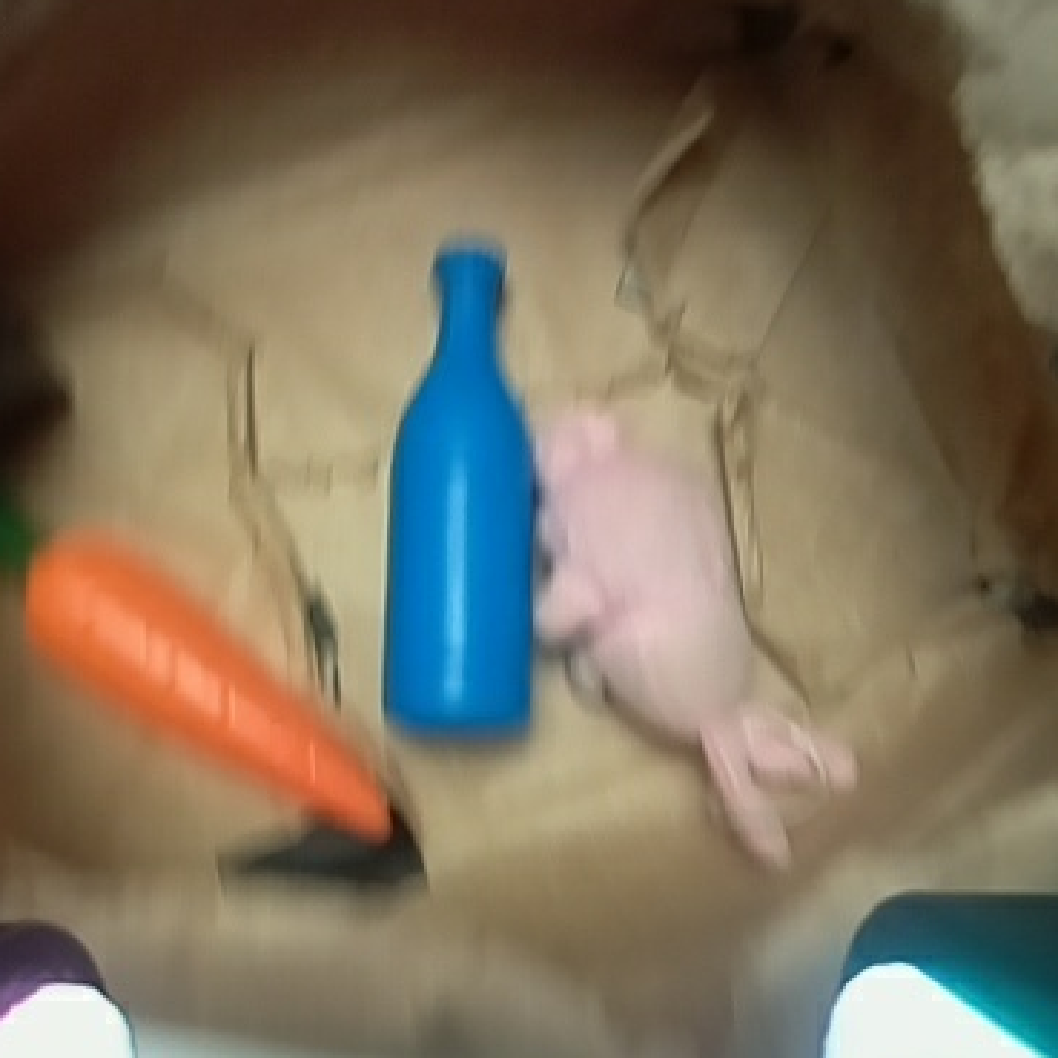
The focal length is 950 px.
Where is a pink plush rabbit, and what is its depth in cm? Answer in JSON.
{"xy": [640, 592], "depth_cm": 20.0}
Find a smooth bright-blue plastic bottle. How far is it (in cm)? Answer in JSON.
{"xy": [460, 488], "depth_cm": 20.2}
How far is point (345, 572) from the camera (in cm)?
22.9
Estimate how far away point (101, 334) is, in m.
0.233
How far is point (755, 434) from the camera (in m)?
0.229
